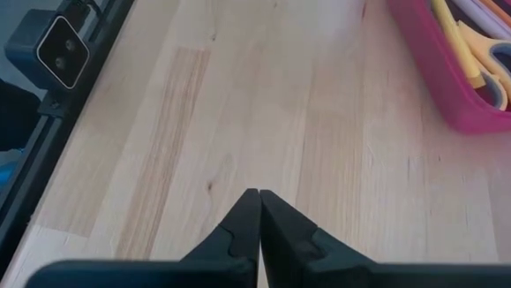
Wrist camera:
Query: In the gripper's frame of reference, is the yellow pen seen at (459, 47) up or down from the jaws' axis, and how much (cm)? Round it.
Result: 6 cm up
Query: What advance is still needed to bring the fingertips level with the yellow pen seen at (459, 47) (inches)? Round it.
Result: 6 in
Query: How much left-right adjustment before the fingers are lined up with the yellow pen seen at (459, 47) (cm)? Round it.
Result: 18 cm right
